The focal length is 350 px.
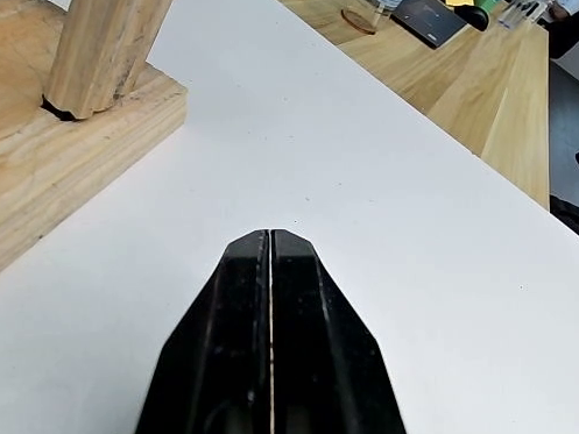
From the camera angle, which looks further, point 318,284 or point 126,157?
point 126,157

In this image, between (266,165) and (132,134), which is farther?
(266,165)

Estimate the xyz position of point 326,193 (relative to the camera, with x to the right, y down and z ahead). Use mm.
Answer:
(25, -16, 243)

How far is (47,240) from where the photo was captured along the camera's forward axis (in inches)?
5.29

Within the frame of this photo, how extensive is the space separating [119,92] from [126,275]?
0.287 feet

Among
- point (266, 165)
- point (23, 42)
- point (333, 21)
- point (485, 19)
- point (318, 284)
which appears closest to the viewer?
point (318, 284)

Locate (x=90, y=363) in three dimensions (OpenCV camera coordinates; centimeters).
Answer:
(-6.8, 5.0, 11.5)

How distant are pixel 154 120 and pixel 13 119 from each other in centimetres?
6.3

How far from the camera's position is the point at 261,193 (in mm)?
213

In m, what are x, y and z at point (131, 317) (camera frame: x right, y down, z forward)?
(-0.060, 0.038, 0.129)

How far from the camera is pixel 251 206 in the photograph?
0.663 feet

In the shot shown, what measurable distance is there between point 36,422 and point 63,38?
0.134 m

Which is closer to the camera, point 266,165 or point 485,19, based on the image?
point 266,165

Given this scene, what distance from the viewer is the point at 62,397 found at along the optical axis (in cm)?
10.6

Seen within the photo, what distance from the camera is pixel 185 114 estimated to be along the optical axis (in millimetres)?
228

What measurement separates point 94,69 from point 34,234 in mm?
68

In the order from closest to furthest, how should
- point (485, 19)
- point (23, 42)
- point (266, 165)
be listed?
1. point (23, 42)
2. point (266, 165)
3. point (485, 19)

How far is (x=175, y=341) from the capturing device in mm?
65

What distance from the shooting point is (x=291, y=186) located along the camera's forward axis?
0.759ft

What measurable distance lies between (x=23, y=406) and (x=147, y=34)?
14.8cm

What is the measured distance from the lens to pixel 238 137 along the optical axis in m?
0.238

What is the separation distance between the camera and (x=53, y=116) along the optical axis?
14.5 cm
